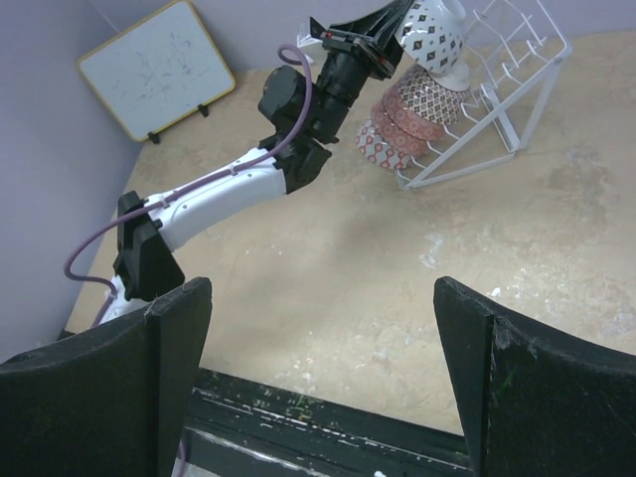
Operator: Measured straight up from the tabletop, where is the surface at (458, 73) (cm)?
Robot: 17.4 cm
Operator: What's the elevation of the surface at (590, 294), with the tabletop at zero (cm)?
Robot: 0.0 cm
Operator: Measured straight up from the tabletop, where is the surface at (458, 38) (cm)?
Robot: 22.7 cm
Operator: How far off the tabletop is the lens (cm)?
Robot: 61.0 cm
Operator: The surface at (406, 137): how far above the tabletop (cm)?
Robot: 11.0 cm
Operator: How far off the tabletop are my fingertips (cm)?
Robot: 47.5 cm
